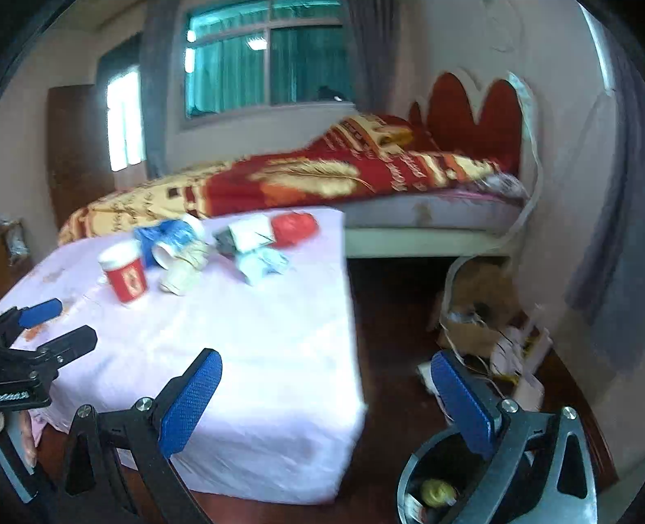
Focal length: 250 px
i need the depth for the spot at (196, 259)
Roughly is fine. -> 0.34 m
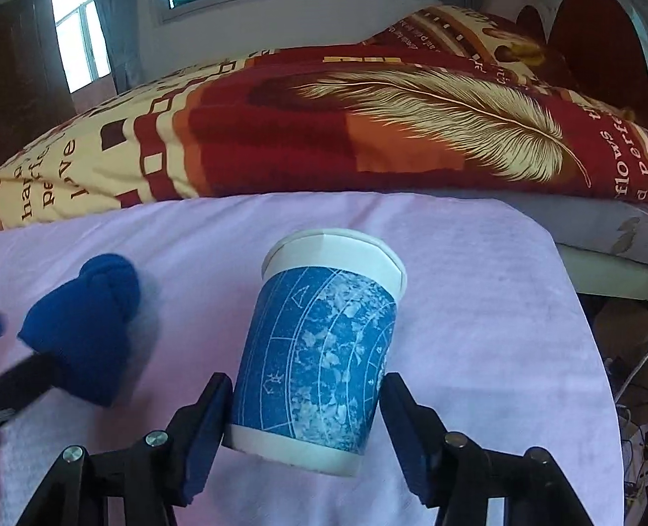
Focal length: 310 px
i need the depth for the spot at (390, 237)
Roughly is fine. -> 0.22 m
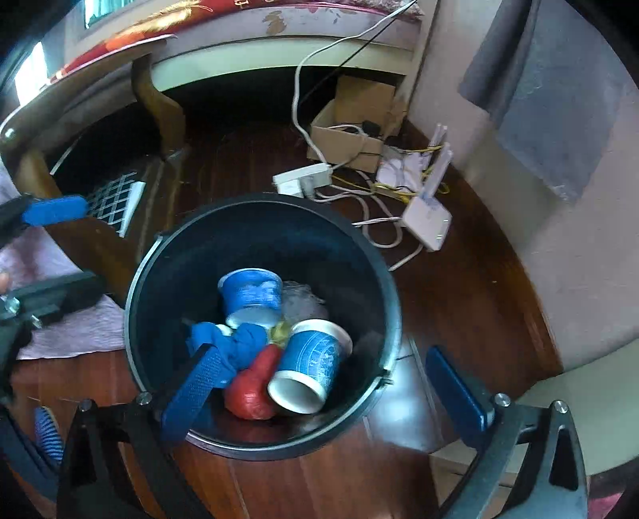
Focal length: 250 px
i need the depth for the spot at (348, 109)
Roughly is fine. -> 0.69 m
